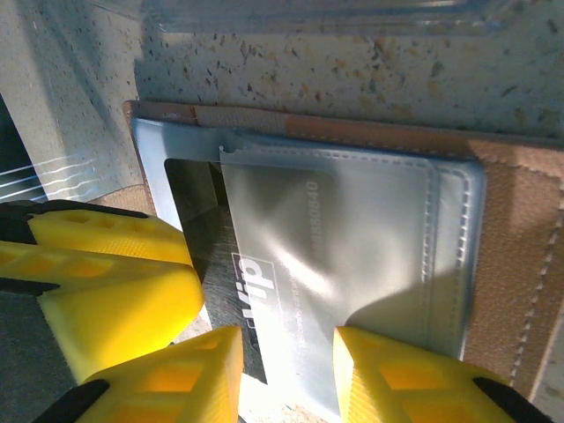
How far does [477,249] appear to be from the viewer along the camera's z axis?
0.061 m

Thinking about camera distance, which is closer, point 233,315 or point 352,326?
point 352,326

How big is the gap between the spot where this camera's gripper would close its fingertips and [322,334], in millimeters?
11

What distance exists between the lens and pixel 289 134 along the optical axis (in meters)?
0.086

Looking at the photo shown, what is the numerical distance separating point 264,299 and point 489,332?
0.207 ft

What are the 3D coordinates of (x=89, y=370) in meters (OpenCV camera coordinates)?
(-0.047, 0.038, 0.083)

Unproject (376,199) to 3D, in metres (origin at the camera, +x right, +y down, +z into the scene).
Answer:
(0.019, -0.003, 0.068)

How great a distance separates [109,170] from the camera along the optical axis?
8.81 inches

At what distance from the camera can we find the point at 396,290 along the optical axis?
74 millimetres

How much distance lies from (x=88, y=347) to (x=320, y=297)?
0.192 ft

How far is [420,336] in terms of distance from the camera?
7.5cm

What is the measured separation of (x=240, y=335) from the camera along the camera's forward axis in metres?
0.087

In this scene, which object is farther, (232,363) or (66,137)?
(66,137)

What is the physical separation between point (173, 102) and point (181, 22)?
30 mm

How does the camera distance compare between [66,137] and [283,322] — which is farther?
[66,137]

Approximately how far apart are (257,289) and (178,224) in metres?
0.049

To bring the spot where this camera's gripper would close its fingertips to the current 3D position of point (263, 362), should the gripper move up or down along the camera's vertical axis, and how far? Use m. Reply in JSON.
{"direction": "down", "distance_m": 0.020}

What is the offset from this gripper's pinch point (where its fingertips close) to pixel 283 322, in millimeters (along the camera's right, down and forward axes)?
(-1, -1, 14)

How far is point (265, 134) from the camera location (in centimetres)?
8.9

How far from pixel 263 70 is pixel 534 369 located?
88mm

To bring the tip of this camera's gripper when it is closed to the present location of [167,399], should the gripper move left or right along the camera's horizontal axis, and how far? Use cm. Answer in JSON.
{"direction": "left", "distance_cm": 2.1}

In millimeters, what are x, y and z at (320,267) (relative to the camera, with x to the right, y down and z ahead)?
(9, 13, 86)

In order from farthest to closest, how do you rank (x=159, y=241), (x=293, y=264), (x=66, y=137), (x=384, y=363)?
(x=66, y=137), (x=159, y=241), (x=293, y=264), (x=384, y=363)

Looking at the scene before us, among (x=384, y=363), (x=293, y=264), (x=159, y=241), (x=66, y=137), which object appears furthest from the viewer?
(x=66, y=137)

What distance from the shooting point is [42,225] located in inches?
4.58

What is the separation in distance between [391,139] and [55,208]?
126mm

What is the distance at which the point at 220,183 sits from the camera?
10.4cm
